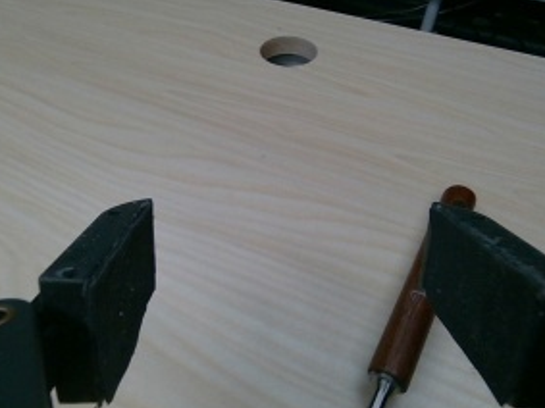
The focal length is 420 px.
[request] Where along the depth axis is the spot at pixel x=74, y=162, counting from the camera, in metres? Answer in JSON.
[reply] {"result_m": 0.272}
[request] Depth reading at the spot at pixel x=58, y=197, in metres? Answer in JSON.
[reply] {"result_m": 0.253}
[request] Can you tell how far the spot at pixel x=212, y=126 is from the camera, in metres? Answer in JSON.
[reply] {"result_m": 0.297}
[request] The spot at pixel x=245, y=183 is further than the spot at pixel x=52, y=293 by how much, in metres? Answer in JSON.
[reply] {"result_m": 0.200}
[request] what depth is the spot at pixel x=8, y=226 at
[metres] Answer in JSON.
[reply] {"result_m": 0.238}
